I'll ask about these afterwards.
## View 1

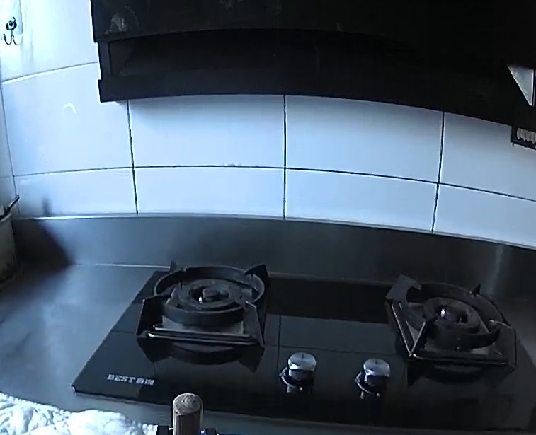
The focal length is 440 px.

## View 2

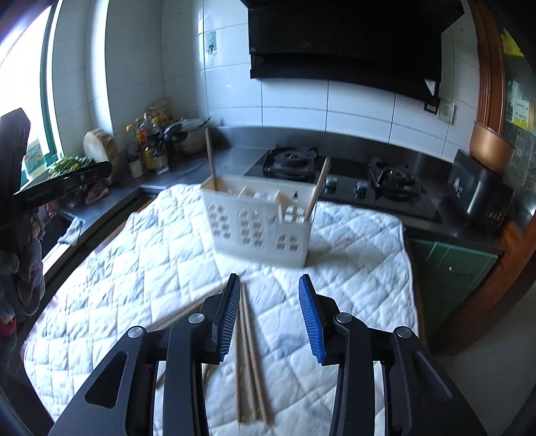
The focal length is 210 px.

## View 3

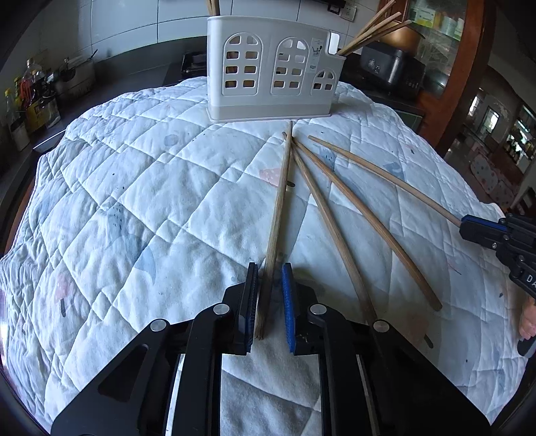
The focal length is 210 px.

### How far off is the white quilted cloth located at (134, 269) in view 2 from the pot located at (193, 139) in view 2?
approx. 78.6 cm

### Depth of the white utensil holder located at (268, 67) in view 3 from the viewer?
approx. 20.1 cm

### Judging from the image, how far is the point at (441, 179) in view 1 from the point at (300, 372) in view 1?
approx. 54.4 cm

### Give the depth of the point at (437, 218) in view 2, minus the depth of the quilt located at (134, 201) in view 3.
37.9 cm

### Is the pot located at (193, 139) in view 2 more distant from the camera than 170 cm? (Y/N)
N

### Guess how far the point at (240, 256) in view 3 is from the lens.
approx. 13.3 cm

